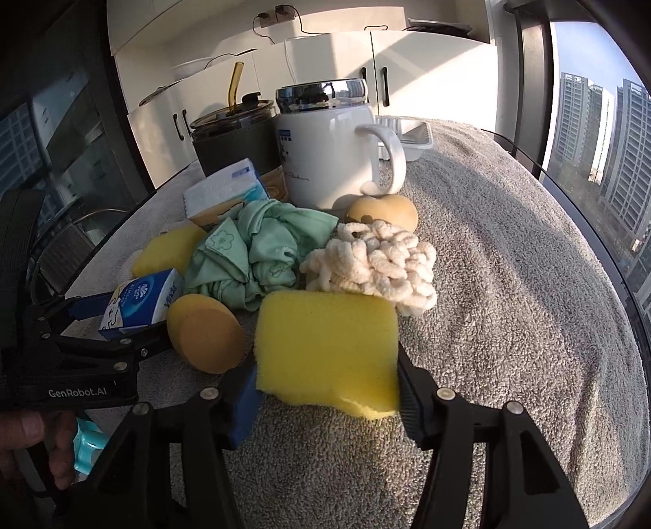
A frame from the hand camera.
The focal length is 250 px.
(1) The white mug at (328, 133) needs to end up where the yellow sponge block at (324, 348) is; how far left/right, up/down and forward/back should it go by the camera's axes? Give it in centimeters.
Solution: 0.3 centimeters to the left / 13.6 centimeters down / 6.2 centimeters back.
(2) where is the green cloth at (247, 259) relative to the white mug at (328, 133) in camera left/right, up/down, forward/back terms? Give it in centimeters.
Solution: 4.7 centimeters to the left / 9.7 centimeters down / 2.2 centimeters back.
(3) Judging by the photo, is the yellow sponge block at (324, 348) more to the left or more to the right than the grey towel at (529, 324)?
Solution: Left.
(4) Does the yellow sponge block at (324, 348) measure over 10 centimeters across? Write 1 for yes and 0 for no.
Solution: 0
